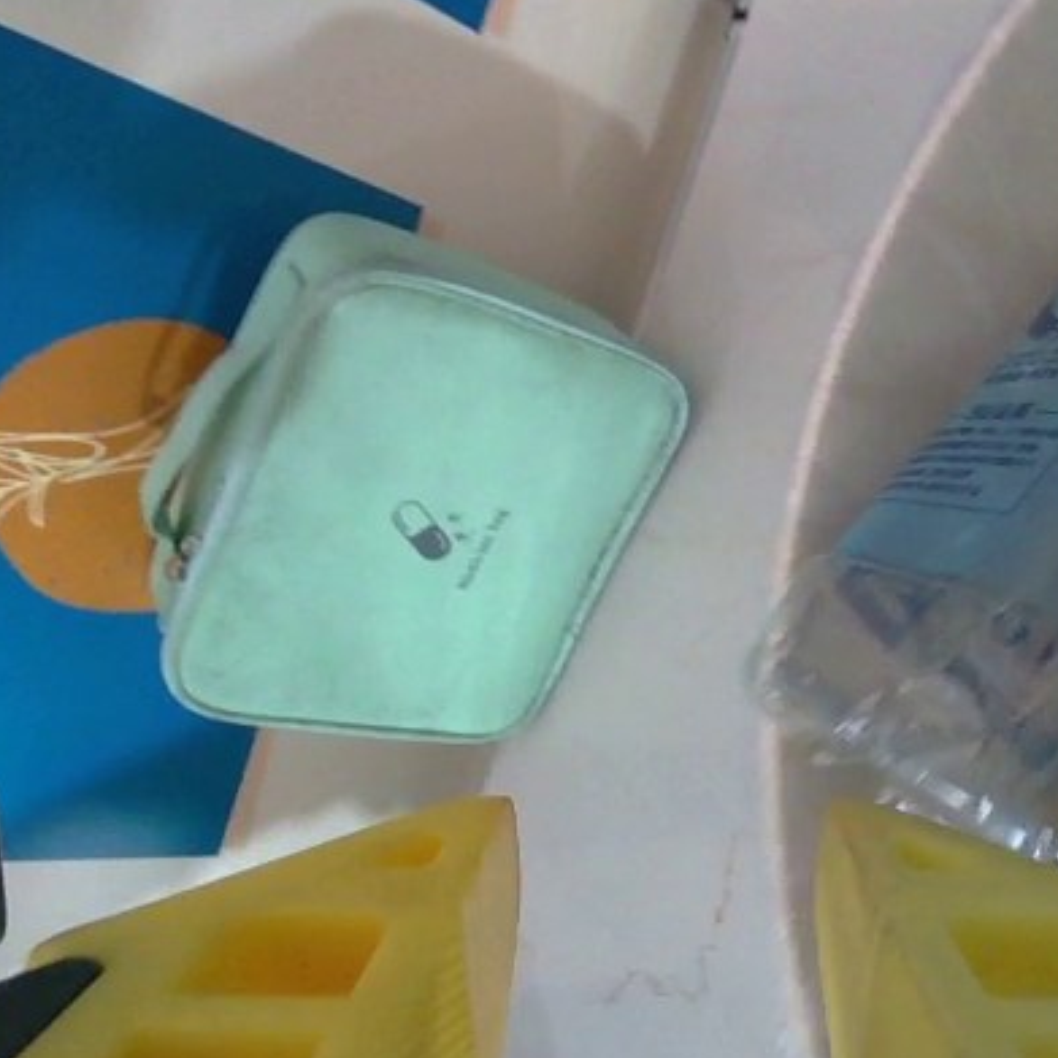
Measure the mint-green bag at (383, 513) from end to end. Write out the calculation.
True size ≈ 26.2 cm
Endpoints: (275, 723), (508, 273)
Size in the image = √((508 - 275)² + (723 - 273)²) = 507 px
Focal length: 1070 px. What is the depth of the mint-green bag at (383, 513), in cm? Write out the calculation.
Distance from the camera = focal length · true size / size in the image = 1070 · 26.2 / 507 = 55.3 cm
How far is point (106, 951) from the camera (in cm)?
6.5
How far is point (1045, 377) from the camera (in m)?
0.138
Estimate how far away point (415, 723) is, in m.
0.600
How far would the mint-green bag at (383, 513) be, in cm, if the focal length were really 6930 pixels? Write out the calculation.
Distance from the camera = focal length · true size / size in the image = 6930 · 26.2 / 507 = 358.1 cm
